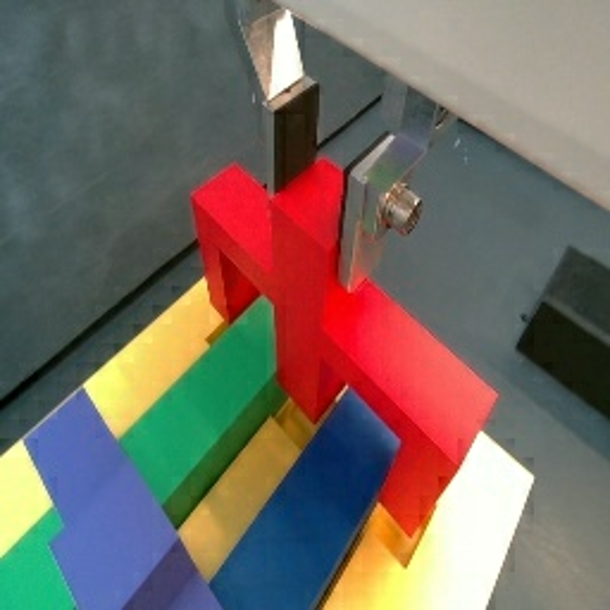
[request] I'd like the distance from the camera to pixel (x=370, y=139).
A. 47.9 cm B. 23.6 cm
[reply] A. 47.9 cm
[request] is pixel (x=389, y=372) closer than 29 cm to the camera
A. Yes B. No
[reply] A. Yes
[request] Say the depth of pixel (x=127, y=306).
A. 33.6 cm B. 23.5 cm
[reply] A. 33.6 cm
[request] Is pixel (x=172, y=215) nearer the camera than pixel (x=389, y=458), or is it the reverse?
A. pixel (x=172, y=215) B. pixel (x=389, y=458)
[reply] B. pixel (x=389, y=458)
